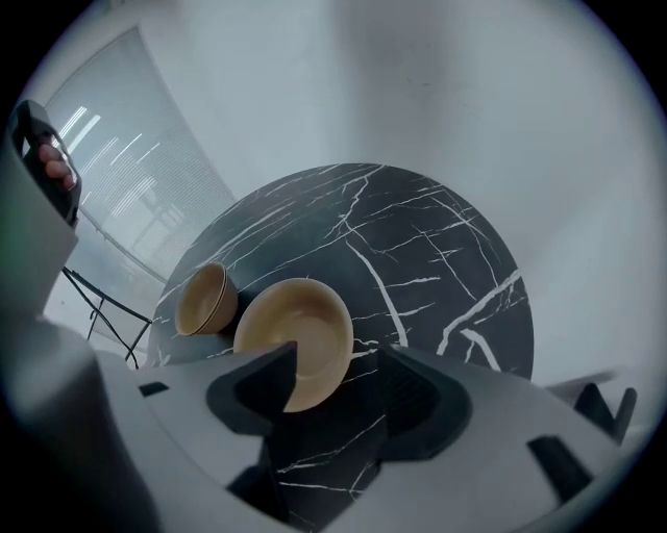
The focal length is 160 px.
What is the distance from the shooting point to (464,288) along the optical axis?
0.149m

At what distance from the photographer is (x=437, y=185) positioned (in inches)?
10.61

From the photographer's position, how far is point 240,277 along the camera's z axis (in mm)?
261

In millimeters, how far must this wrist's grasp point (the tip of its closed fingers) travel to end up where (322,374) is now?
62

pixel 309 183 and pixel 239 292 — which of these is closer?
pixel 239 292

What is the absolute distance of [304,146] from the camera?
1.733 feet

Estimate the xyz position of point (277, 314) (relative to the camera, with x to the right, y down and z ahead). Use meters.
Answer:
(-0.065, 0.054, 0.168)

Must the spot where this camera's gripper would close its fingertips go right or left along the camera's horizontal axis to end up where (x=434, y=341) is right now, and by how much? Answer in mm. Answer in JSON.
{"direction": "right", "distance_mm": 104}

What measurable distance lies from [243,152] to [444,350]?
1.457m

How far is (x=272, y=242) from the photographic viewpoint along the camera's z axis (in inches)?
11.51

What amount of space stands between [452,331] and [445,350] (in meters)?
0.021

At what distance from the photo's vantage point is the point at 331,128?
392 millimetres

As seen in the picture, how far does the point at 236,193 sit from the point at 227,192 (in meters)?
0.077

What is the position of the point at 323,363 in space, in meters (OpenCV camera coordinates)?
(-0.012, 0.097, 0.143)

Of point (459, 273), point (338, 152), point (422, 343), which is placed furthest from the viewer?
point (338, 152)

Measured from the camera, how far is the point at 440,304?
0.150 meters

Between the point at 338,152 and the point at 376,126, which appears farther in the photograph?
the point at 338,152

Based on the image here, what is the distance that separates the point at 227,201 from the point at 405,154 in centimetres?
151.6

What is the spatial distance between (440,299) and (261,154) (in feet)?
3.676

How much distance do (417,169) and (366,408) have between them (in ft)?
1.461

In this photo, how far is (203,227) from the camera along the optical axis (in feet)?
3.969

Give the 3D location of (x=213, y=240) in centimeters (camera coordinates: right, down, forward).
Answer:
(-35.4, -7.5, 38.6)

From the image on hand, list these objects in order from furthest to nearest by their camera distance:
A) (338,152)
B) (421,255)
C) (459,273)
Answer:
(338,152)
(421,255)
(459,273)

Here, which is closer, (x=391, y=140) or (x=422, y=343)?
(x=422, y=343)

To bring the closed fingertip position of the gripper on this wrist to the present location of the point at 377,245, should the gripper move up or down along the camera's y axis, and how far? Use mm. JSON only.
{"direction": "up", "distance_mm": 84}

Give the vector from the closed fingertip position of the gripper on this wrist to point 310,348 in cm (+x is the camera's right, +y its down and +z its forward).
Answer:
(-1.9, 3.0, 4.3)

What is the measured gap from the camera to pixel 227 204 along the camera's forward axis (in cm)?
124.1
